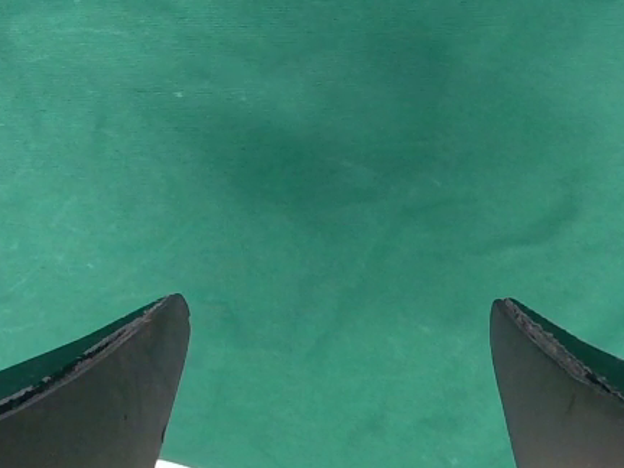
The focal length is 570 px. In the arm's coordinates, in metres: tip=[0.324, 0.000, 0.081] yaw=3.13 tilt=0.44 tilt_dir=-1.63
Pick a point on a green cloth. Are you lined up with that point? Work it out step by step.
Green cloth: at (348, 117)
Spot straight below the gripper: (345, 211)
Gap right in the picture ≈ 0.002 m
Gap up in the picture ≈ 0.035 m
Picture right, in the arm's axes = (cos(yaw), sin(yaw)) = (cos(3.13), sin(3.13)) = (-1.000, 0.012)
Picture up, in the arm's axes = (-sin(yaw), cos(yaw)) = (-0.012, -1.000)
Move = gap right * picture right + gap up * picture up = 0.002 * (-1.000, 0.012) + 0.035 * (-0.012, -1.000) = (-0.002, -0.035) m
New position = tip + move = (0.324, 0.000) + (-0.002, -0.035) = (0.322, -0.035) m
Distance to move = sqrt((-0.002)^2 + (-0.035)^2) = 0.035 m
Lined up (within 0.02 m)? 0.035 >= 0.02, so no
